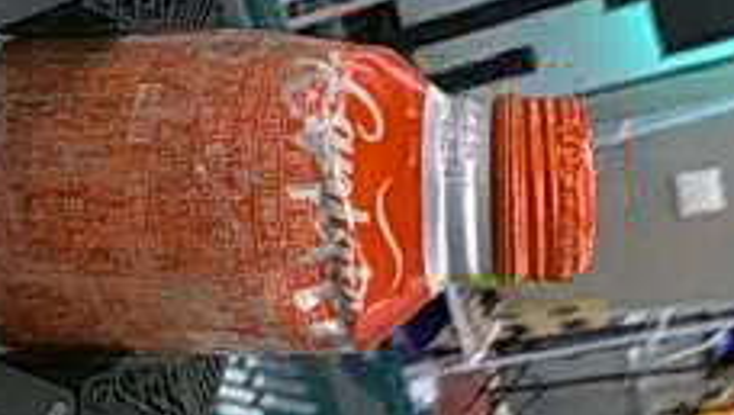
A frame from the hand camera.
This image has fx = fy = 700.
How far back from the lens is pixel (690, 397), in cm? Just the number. 533.9
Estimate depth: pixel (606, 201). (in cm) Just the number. 206.1
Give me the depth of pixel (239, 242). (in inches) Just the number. 5.1
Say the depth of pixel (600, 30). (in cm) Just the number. 195.0
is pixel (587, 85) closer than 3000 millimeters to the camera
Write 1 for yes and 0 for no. 1
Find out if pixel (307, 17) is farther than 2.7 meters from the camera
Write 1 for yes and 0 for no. 0
